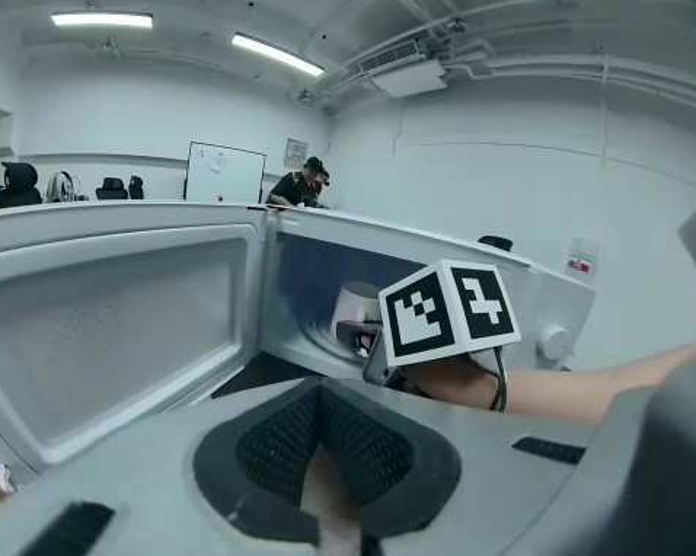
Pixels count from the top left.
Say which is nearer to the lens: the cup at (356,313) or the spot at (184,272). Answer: spot at (184,272)
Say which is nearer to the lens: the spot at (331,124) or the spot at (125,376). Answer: spot at (125,376)
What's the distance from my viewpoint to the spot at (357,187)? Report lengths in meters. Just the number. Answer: 3.73
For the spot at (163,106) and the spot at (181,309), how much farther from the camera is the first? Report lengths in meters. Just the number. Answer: 1.96
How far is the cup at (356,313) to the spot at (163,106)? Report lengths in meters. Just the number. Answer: 4.34
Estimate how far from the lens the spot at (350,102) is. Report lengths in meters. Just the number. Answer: 3.65
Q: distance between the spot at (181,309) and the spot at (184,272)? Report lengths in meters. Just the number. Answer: 0.04
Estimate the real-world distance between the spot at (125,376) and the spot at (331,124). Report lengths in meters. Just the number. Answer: 5.27
